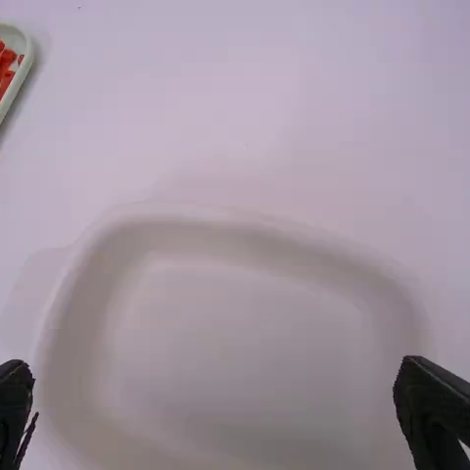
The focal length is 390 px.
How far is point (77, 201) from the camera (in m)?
0.264
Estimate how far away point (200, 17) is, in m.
0.311
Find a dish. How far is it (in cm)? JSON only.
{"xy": [232, 334], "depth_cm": 22.0}
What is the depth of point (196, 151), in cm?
26.8
